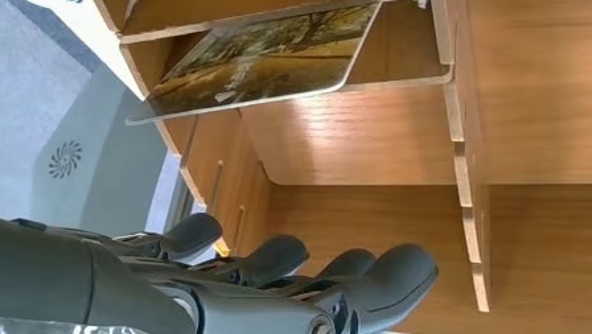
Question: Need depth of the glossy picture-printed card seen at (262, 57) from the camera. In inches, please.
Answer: It's roughly 5.3 inches from the lens.

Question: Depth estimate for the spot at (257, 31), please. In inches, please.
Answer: 6.1 inches.

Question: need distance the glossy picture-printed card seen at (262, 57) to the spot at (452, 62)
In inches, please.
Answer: Best guess: 2.0 inches.

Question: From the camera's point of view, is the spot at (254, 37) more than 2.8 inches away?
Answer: Yep.

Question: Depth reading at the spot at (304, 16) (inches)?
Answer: The spot at (304, 16) sits about 6.0 inches away.

